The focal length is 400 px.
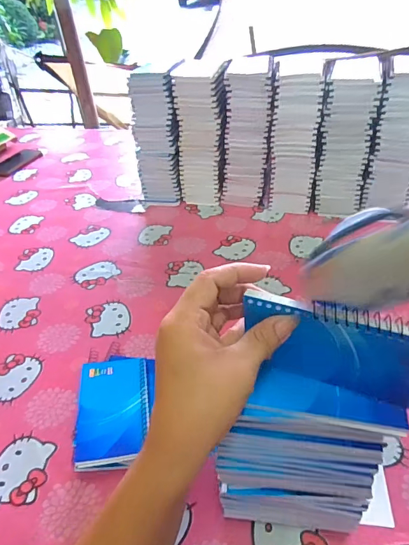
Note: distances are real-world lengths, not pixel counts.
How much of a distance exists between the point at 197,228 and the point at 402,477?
1.924 ft

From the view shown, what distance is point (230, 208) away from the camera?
929mm

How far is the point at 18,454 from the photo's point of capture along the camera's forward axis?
49.8 cm

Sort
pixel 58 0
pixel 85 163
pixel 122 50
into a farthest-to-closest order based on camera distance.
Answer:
1. pixel 122 50
2. pixel 58 0
3. pixel 85 163

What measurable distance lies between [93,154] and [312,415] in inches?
46.56

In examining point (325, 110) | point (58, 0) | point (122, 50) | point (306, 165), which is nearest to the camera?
point (325, 110)

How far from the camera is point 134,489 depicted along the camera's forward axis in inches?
8.97

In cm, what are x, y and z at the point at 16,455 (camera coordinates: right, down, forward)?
(-23.4, 22.8, 49.6)

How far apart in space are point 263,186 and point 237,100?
19.0 cm

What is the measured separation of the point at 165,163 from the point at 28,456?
2.118 ft

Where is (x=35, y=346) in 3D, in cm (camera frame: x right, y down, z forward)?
(-27.0, 11.9, 63.6)

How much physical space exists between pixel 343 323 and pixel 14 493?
1.421 feet

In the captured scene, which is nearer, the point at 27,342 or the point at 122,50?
the point at 27,342

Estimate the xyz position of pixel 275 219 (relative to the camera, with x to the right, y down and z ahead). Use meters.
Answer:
(0.159, -0.117, 0.889)

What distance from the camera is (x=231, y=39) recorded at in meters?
1.682

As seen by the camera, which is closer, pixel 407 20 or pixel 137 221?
pixel 137 221

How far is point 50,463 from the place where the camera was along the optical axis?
1.598 ft

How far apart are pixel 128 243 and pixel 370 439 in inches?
25.34

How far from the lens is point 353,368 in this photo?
11.00 inches

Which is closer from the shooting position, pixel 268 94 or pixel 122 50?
pixel 268 94

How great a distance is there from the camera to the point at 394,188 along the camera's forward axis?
804 mm

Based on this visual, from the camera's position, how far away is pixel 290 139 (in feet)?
2.627

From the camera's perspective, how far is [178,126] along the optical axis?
0.858 metres
